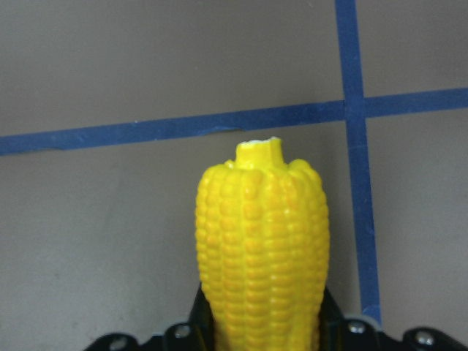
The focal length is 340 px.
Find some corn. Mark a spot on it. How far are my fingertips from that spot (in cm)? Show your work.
Where the fingertips would meet: at (260, 298), depth ≈ 16.0 cm
Corn: at (262, 234), depth ≈ 12.2 cm
Forward = object depth - fingertip depth = 12.2 - 16.0 = -3.8 cm
Right of the fingertips ≈ -0.2 cm
Down from the fingertips ≈ -3.7 cm
Total distance = sqrt(forward^2 + right^2 + down^2) = sqrt((-3.8)^2 + (-0.2)^2 + (-3.7)^2) = 5.3 cm
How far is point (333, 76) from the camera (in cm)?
16.4
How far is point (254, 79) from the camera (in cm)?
16.4
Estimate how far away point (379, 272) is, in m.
0.17
